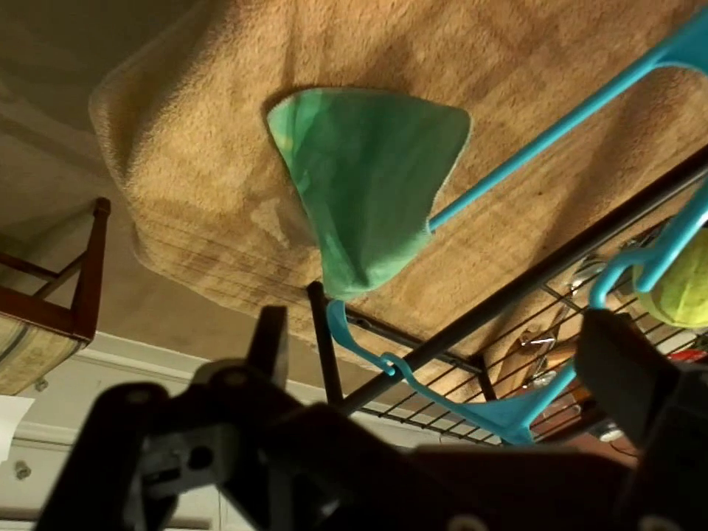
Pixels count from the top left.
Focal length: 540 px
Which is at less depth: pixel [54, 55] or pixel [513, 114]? pixel [513, 114]
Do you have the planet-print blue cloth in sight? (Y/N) N
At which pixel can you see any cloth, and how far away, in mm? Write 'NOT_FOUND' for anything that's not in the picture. [376, 191], 382 mm
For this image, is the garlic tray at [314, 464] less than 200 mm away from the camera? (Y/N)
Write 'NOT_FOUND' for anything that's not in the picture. NOT_FOUND
